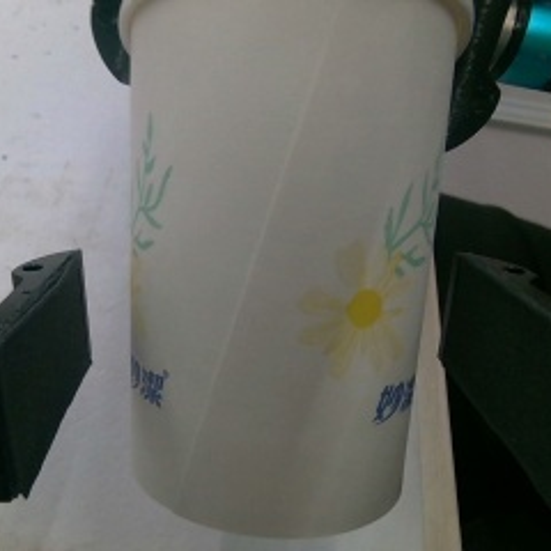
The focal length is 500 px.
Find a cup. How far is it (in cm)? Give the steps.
Pixel: (274, 285)
Edges: (132, 268), (430, 268)
Span in pixels = 430 − 132 = 298 px
Actual span ≈ 5.4 cm
Depth = focal length × actual span ÷ span in pixels = 500 × 5.4 ÷ 298 = 9.1 cm
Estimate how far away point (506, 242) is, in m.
0.336
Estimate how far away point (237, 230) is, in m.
0.084
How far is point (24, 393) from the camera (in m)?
0.076
